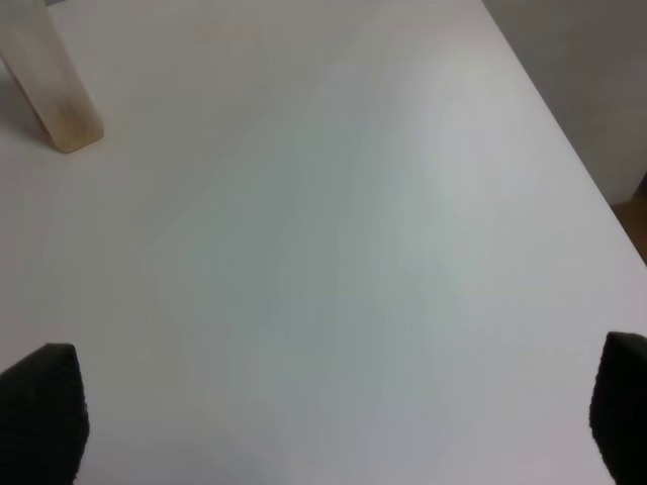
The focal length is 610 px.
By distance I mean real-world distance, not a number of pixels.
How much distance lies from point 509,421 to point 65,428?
26.6 centimetres

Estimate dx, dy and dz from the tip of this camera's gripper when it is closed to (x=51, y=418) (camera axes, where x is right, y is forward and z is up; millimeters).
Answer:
(-49, -14, 0)

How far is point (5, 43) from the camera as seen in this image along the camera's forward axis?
0.404m

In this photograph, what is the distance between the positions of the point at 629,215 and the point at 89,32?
3.890ft

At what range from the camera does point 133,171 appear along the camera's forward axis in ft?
1.494

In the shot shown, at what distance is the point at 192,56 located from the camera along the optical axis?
1.803 ft

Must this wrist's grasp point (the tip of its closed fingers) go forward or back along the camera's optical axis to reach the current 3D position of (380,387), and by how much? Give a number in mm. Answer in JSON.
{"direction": "forward", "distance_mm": 220}

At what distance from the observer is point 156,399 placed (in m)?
0.338

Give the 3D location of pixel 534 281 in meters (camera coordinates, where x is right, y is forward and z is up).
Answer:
(0.130, 0.387, -0.024)

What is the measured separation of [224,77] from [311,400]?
0.309 metres

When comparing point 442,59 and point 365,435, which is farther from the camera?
point 442,59

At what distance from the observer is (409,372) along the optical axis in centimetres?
34.6

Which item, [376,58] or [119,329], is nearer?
[119,329]

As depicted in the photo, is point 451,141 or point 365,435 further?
point 451,141

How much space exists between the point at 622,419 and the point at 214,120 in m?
0.426

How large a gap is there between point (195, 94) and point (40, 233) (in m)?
0.174

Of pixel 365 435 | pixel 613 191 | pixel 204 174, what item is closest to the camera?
pixel 365 435

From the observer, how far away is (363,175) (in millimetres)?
451

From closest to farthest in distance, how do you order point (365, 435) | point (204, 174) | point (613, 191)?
point (365, 435) < point (204, 174) < point (613, 191)

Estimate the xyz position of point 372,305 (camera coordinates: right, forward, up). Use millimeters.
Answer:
(29, 376, -38)

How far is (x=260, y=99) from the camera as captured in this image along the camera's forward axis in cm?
51.0

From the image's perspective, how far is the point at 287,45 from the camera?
1.834 ft

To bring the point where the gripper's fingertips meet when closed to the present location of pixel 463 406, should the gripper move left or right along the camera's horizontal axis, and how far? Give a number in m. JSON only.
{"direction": "right", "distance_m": 0.072}

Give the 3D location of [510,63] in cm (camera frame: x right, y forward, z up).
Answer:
(16.0, 54.0, 15.7)

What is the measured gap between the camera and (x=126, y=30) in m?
0.575

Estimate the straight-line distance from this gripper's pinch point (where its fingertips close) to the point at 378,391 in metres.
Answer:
0.226

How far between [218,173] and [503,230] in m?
0.207
